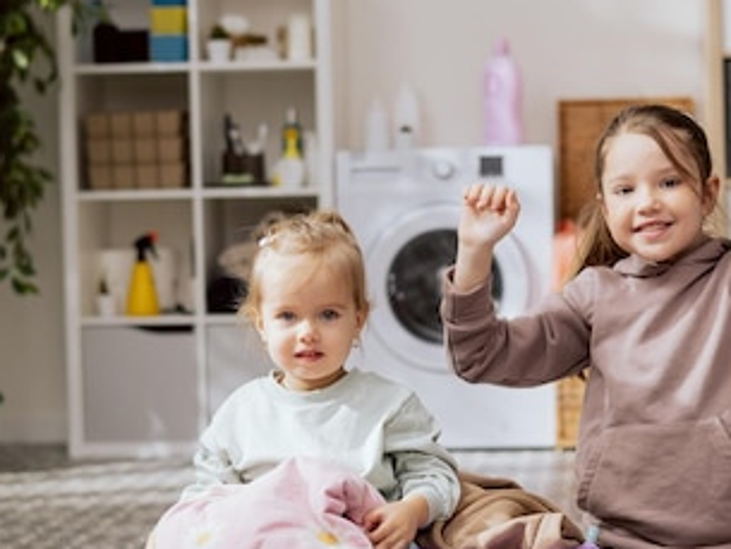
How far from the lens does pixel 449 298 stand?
234cm

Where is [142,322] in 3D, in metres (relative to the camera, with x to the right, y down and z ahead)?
(-0.63, 0.14, 5.44)

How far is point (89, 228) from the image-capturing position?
5554mm

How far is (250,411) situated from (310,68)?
10.5 ft

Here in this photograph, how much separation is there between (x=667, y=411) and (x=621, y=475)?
0.33 feet

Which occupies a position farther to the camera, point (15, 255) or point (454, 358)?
point (15, 255)

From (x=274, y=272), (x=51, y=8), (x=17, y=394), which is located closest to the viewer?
(x=274, y=272)

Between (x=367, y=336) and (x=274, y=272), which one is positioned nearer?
(x=274, y=272)

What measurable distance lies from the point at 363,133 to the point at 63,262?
980 millimetres

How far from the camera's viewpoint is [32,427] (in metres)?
5.86

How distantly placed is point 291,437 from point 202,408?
3146 millimetres

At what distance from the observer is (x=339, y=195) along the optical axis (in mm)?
5350

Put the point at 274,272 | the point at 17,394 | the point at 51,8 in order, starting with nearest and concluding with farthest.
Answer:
the point at 274,272 → the point at 51,8 → the point at 17,394

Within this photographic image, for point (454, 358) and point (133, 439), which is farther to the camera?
point (133, 439)

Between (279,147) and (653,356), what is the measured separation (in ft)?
11.2

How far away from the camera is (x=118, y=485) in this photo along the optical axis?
4.78m

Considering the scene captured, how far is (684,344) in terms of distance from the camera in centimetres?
237

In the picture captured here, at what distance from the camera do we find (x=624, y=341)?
241cm

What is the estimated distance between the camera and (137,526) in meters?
4.11

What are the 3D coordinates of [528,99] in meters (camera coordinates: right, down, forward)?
(0.48, -0.52, 5.66)

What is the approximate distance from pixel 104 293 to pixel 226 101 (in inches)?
27.6

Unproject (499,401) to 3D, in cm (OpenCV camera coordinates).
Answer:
(38, 36, 532)

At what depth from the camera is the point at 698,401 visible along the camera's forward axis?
2346 mm
